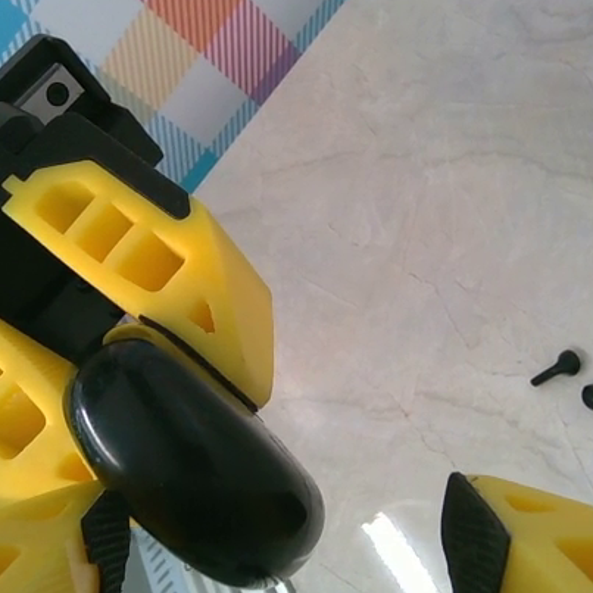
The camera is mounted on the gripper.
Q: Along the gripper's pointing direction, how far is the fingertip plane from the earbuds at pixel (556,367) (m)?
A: 0.233
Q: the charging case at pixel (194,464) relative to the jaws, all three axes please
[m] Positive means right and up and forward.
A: (-0.013, 0.016, -0.007)
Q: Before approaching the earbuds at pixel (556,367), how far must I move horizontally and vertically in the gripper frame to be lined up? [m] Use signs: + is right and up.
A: (0.172, -0.129)
